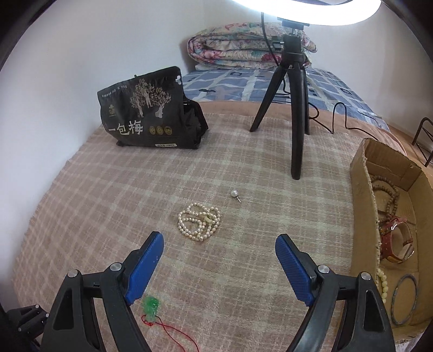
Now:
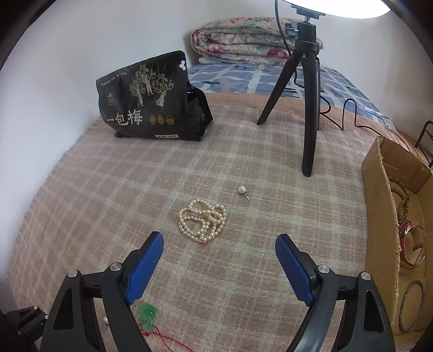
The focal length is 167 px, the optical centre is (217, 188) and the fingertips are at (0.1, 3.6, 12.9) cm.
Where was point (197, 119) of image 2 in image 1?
[193, 128]
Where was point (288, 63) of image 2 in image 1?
[275, 73]
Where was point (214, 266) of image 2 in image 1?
[210, 261]
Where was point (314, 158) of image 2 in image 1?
[302, 162]
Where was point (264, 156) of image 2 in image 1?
[255, 161]
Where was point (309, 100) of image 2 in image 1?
[295, 108]
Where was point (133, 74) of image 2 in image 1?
[133, 88]
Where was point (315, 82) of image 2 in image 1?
[301, 91]
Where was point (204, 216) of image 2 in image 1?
[200, 217]
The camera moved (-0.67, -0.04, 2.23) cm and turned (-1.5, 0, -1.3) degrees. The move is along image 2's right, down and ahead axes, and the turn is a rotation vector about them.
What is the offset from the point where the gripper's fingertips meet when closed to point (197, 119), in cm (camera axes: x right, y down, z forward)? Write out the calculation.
Match in image 1: (193, 128)
Lens distortion: small
Without the rotation = (193, 128) rotated by (1.5, 0, 1.3) degrees = (194, 122)
Shift in x = 194 − 197 = -3 px, too small to triangulate
Estimated depth ≈ 24.3 cm
Right of the camera ≈ -3.2 cm
Down from the camera ≈ -10.8 cm
Offset = (right, down, depth) − fingertips = (-3.2, -10.8, 24.3) − (0.1, 3.6, 12.9) = (-3.3, -14.4, 11.4) cm
If I closed now, would that point be between the fingertips? no
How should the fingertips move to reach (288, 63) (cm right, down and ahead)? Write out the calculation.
Match in image 1: (275, 73)
Lens distortion: too large to triangulate
Estimated depth ≈ 16.2 cm
Right of the camera ≈ 9.5 cm
Down from the camera ≈ -16.8 cm
Offset = (right, down, depth) − fingertips = (9.5, -16.8, 16.2) − (0.1, 3.6, 12.9) = (9.4, -20.4, 3.3) cm
If I closed now, would that point be between the fingertips? no
